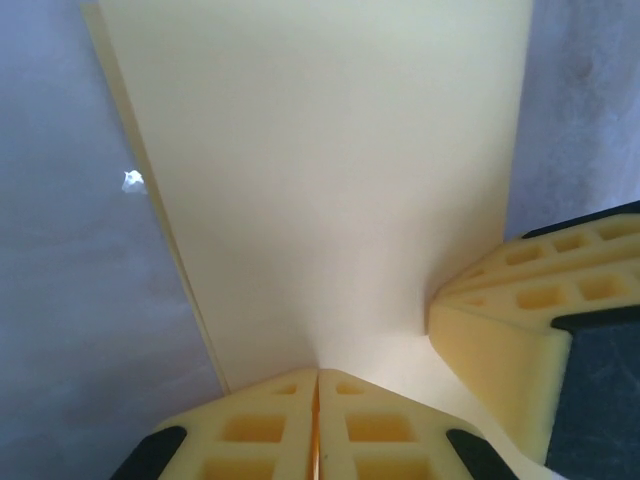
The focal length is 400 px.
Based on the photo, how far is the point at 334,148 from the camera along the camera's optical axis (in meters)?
0.084

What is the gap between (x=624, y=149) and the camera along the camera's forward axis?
0.176m

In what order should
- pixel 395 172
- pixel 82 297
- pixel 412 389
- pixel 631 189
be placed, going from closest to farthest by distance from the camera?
pixel 82 297 → pixel 395 172 → pixel 412 389 → pixel 631 189

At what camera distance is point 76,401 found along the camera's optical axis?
0.064 m

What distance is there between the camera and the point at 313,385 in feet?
0.262

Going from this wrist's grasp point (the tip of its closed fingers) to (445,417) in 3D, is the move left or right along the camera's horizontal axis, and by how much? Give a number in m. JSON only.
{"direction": "right", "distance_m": 0.022}

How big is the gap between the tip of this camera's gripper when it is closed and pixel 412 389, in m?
0.038

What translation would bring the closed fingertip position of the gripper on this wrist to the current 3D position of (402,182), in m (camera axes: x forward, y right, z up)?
(0.004, 0.021, 0.049)

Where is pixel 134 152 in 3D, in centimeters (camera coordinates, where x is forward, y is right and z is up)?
(6.2, -2.8, 1.4)

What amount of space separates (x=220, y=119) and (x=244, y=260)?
26 mm

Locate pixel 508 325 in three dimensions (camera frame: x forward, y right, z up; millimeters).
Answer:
(74, 37, -16)

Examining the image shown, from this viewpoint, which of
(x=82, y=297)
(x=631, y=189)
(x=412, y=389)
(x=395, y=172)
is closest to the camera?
(x=82, y=297)

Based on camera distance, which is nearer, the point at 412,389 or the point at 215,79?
the point at 215,79

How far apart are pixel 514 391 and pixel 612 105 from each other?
14.7 cm

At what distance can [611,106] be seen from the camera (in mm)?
160

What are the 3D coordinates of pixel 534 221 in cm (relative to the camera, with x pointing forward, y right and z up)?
(14.1, 7.9, 0.8)

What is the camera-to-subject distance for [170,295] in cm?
6.9

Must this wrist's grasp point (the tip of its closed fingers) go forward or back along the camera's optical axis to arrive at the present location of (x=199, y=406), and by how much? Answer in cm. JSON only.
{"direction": "back", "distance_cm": 2.3}

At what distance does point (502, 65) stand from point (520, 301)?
71 millimetres

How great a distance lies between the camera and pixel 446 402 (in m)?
0.129

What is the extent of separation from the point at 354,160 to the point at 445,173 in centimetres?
3.3

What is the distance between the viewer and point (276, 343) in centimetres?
8.5

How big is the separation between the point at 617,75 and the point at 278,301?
17.0 cm

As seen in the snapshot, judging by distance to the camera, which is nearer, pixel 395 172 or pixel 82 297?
pixel 82 297

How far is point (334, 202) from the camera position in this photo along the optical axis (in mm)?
87

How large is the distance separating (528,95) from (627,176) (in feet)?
0.335

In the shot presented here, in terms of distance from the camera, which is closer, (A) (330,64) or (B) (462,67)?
(A) (330,64)
